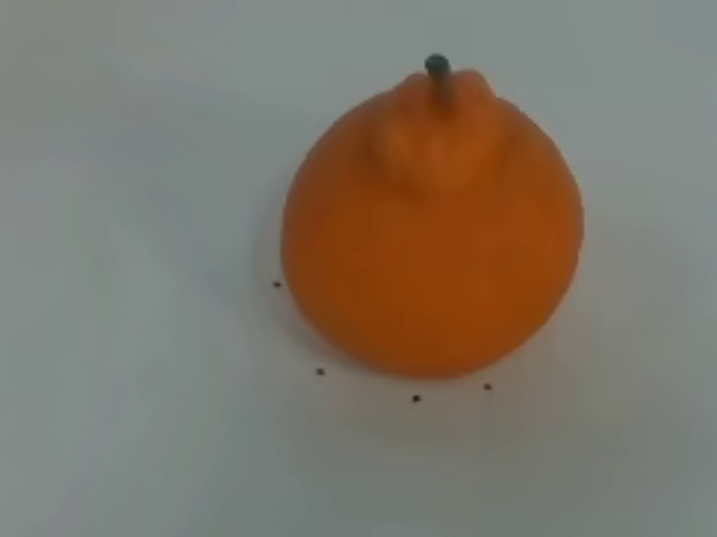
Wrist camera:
gripper aperture needed for the orange?
(A) 24.1 centimeters
(B) 42.6 centimeters
(C) 7.7 centimeters
(D) 13.6 centimeters
(C)
In this picture, how far from the camera is the orange?
(A) 141.9 centimeters
(B) 45.6 centimeters
(C) 25.8 centimeters
(D) 80.4 centimeters
(B)
